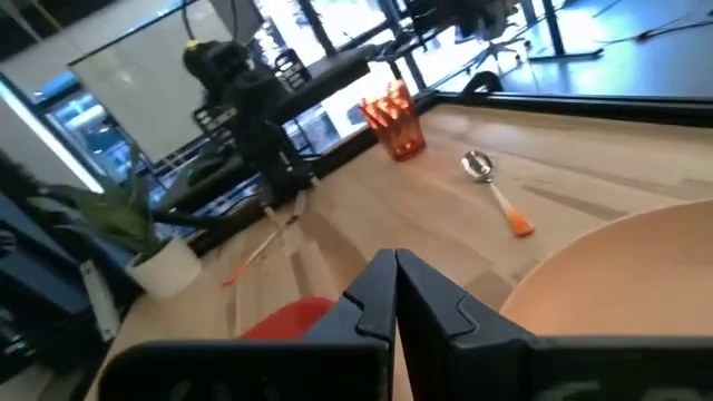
Of the point at (x=362, y=50) and the point at (x=176, y=150), which one is farther from the camera? Answer in JSON. Answer: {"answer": "point at (x=176, y=150)"}
Looking at this photo, is the point at (x=140, y=91) farther from the camera than the point at (x=595, y=23)? Answer in JSON. Answer: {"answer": false}
Can you tell how far the point at (x=40, y=353) is from the camera in meters? Answer in JSON. Answer: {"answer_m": 0.67}
Range to the point at (x=256, y=344) in meters? Answer in JSON. Answer: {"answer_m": 0.03}
depth from camera for the point at (x=178, y=140)
Use meters. Answer in JSON. Answer: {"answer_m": 3.13}
From the point at (x=140, y=91), how far is the point at (x=176, y=150) in meters? Answer in JSON. Answer: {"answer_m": 0.54}
Estimate the distance that separates the point at (x=362, y=50) and the point at (x=256, y=344). Use meters. Answer in JSON. Answer: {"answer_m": 1.17}
